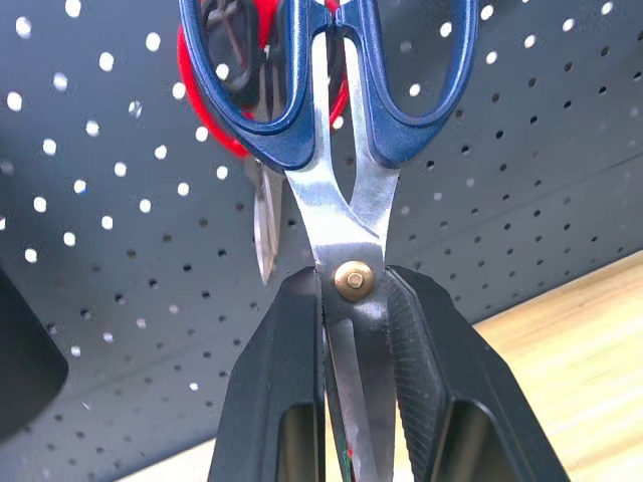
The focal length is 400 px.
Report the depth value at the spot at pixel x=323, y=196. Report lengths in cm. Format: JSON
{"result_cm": 9.8}
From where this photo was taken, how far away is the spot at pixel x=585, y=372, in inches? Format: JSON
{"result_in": 10.5}
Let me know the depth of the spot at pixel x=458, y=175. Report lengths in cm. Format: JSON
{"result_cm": 25.7}
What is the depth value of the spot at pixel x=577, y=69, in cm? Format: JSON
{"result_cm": 23.7}
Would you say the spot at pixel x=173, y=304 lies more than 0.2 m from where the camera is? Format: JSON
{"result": true}
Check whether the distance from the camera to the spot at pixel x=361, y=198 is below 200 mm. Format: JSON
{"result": true}
